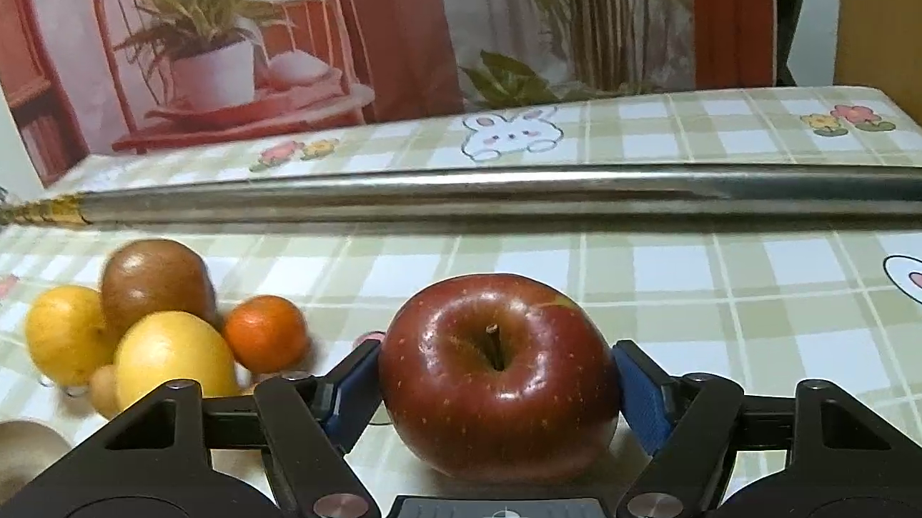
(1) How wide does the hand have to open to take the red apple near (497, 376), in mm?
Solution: 57 mm
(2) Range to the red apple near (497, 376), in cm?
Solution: 11.9 cm
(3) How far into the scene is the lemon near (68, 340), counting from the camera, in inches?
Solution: 7.9 in
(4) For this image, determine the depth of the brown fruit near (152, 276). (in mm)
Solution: 206 mm
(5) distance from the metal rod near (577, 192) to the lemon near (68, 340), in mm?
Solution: 274 mm
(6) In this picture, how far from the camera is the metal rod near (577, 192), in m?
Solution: 0.266 m
